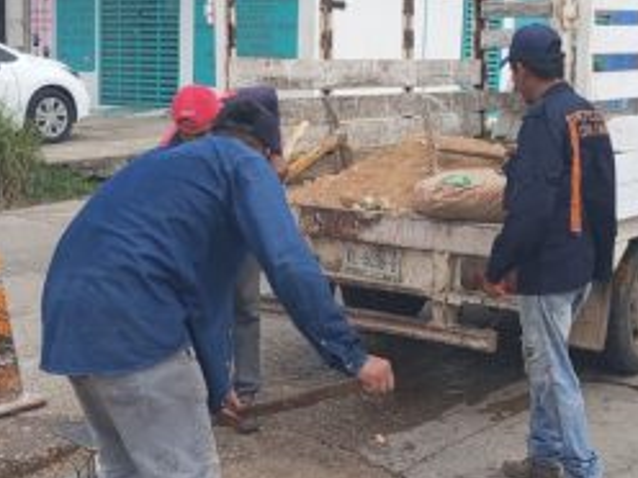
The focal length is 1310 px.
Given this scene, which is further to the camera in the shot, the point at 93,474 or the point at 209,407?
the point at 93,474

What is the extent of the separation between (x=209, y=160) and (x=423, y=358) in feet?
12.1

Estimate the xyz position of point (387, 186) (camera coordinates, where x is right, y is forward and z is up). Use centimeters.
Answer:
(33, 635, 26)

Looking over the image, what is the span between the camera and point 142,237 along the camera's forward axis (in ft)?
10.8

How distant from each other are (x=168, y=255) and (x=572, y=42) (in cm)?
275

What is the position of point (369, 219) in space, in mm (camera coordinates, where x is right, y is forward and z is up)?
(229, 5969, 88)

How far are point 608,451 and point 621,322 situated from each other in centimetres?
95

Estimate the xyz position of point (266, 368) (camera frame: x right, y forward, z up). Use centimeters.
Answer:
(-26, 660, -65)

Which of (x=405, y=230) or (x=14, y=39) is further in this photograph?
(x=14, y=39)

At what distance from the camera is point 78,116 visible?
566 inches

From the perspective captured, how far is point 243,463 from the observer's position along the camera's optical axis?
5145 mm

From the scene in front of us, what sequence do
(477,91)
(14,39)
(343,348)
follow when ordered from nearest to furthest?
(343,348) → (477,91) → (14,39)

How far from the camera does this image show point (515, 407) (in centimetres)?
597

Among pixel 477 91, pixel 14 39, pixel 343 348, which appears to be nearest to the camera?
pixel 343 348

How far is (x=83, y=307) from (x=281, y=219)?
54cm

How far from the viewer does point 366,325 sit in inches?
238

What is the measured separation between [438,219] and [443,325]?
0.47 m

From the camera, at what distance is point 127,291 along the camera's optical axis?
128 inches

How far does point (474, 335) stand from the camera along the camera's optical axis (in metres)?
5.69

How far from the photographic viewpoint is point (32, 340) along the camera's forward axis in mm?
7032

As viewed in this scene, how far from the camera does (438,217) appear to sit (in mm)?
5747

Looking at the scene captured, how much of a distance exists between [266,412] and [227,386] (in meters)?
2.12

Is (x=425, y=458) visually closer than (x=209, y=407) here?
No
